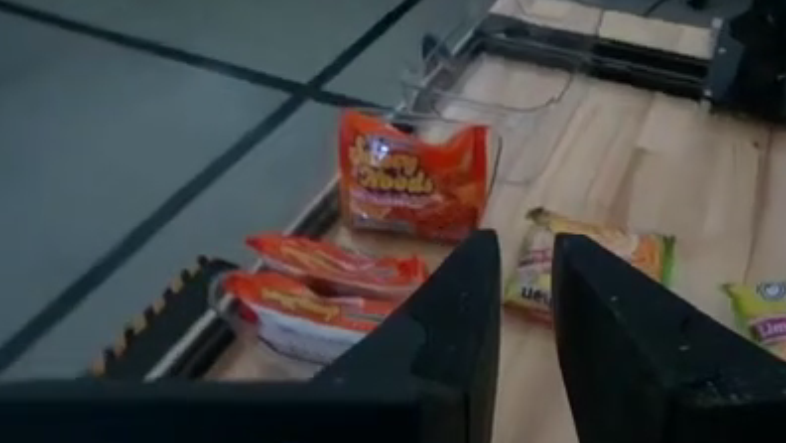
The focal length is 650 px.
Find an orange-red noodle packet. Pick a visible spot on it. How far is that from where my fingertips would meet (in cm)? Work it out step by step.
Where the fingertips would meet: pixel (536, 265), depth ≈ 11.0 cm
Orange-red noodle packet: pixel (413, 183), depth ≈ 58.5 cm
Forward = object depth − fingertip depth = 58.5 − 11.0 = 47.5 cm
Right of the fingertips ≈ -6.7 cm
Down from the fingertips ≈ 0.9 cm
Total distance = √(forward² + right² + down²) = √(47.5² + (-6.7)² + 0.9²) = 48.0 cm
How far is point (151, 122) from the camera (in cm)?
218.2
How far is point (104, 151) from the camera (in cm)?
206.1
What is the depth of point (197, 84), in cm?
235.1
